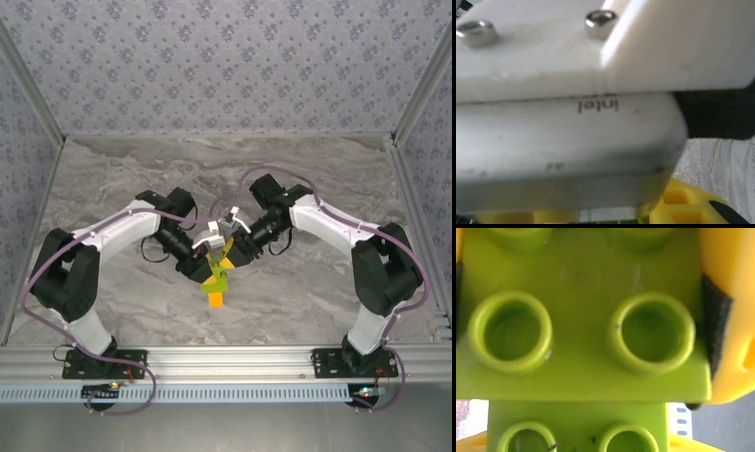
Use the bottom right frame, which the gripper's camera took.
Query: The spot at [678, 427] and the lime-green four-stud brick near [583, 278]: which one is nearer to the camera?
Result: The lime-green four-stud brick near [583, 278], it seems.
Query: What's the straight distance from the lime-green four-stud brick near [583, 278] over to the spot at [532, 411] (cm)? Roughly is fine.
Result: Approximately 2 centimetres.
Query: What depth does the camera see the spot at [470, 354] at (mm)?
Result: Approximately 38 millimetres.
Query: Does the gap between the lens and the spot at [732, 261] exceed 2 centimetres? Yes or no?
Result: yes
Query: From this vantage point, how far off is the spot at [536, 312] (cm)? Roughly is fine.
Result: Approximately 4 centimetres.
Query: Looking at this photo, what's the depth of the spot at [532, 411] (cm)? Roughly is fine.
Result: About 5 centimetres from the camera.
